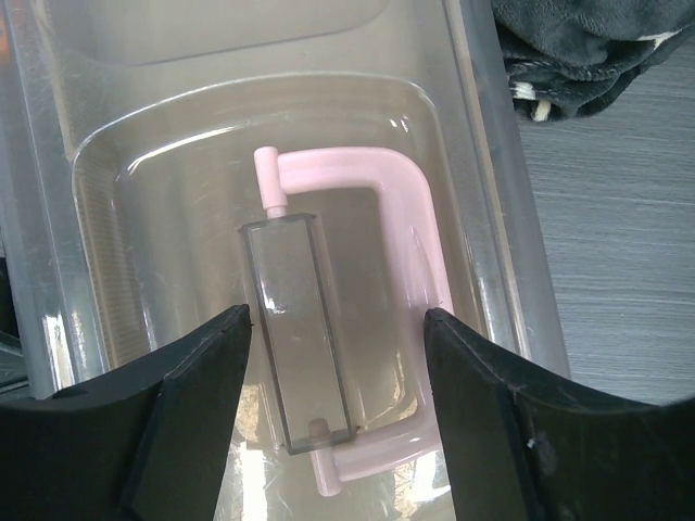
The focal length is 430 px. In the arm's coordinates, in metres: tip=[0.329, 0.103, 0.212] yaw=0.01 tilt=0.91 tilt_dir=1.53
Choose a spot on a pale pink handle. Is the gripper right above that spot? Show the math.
Pale pink handle: at (384, 170)
Spot straight below the gripper: (335, 316)
Error right in the picture ≈ 0.014 m
Error up in the picture ≈ 0.047 m
Picture right, in the arm's axes = (cos(yaw), sin(yaw)) = (cos(0.01), sin(0.01)) = (1.000, 0.010)
Picture up, in the arm's axes = (-sin(yaw), cos(yaw)) = (-0.010, 1.000)
Move = error right * picture right + error up * picture up = 0.014 * (1.000, 0.010) + 0.047 * (-0.010, 1.000) = (0.014, 0.047) m
New position = tip + move = (0.329, 0.103) + (0.014, 0.047) = (0.343, 0.150) m
Length of the move = sqrt(0.014^2 + 0.047^2) = 0.049 m
Lined up (within 0.02 m)? 0.049 >= 0.02, so no
